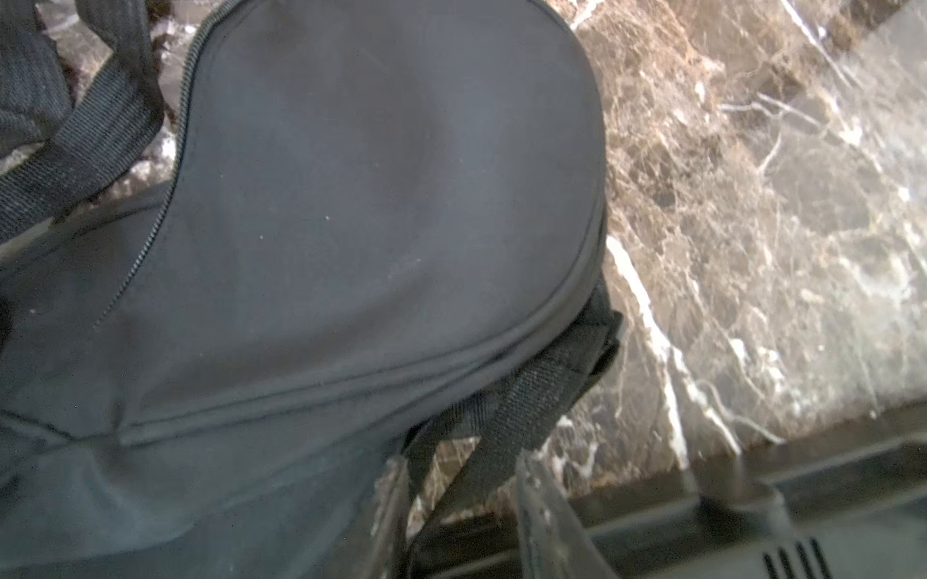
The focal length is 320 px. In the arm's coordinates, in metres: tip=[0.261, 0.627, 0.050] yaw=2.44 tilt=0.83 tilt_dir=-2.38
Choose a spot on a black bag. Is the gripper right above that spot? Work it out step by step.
Black bag: pixel (351, 226)
Going straight down, the gripper lands at: (454, 459)
Error right in the picture ~ -0.041 m
Error up in the picture ~ 0.075 m
Picture right, in the arm's axes = (cos(yaw), sin(yaw)) = (cos(2.44), sin(2.44)) = (-0.764, 0.645)
Picture up, in the arm's axes = (-sin(yaw), cos(yaw)) = (-0.645, -0.764)
Move = error right * picture right + error up * picture up = -0.041 * (-0.764, 0.645) + 0.075 * (-0.645, -0.764) = (-0.017, -0.084) m
Goal = tip + move = (0.261, 0.627) + (-0.017, -0.084) = (0.244, 0.543) m
Distance to move = sqrt((-0.017)**2 + (-0.084)**2) = 0.086 m
Lined up (within 0.02 m)? 0.086 >= 0.02, so no
